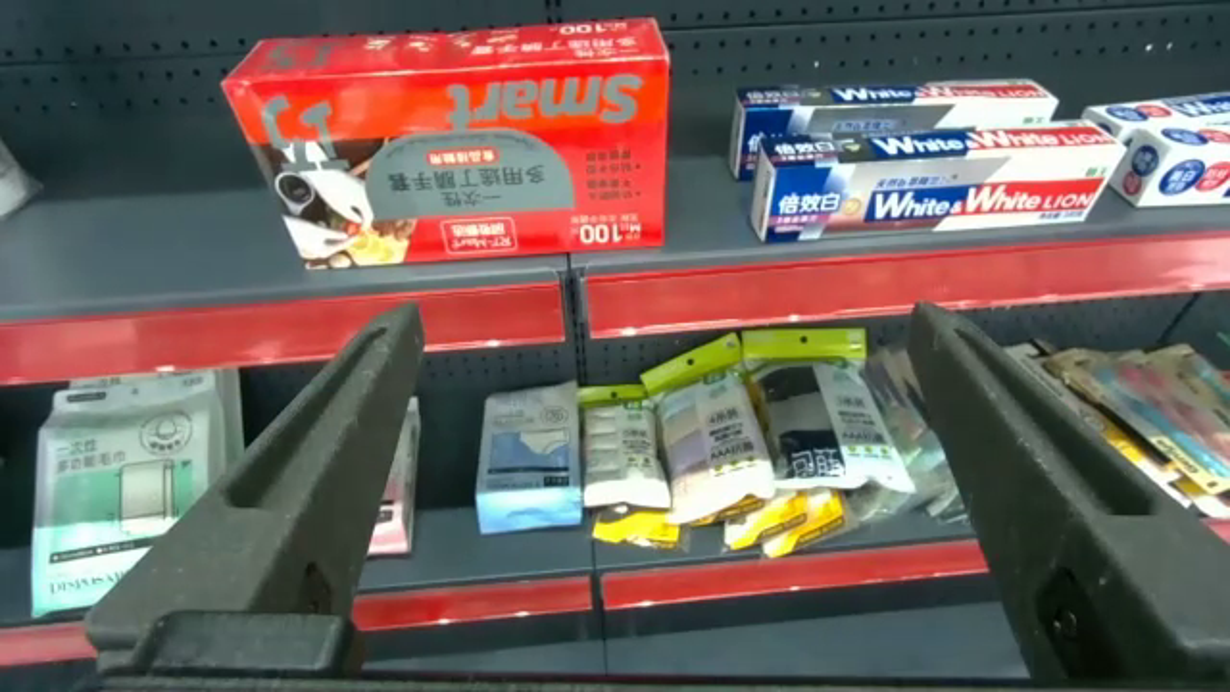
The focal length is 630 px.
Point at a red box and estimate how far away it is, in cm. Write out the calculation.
Location: (454, 145)
Endpoints: (258, 155), (665, 133)
Size in the image = √((665 - 258)² + (155 - 133)²) = 408 px
Physical size ≈ 23.1 cm
Depth = focal length × physical size / size in the image = 630 × 23.1 / 408 = 35.7 cm
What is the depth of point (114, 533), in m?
0.659
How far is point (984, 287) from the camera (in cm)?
43.8
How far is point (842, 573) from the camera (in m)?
0.752
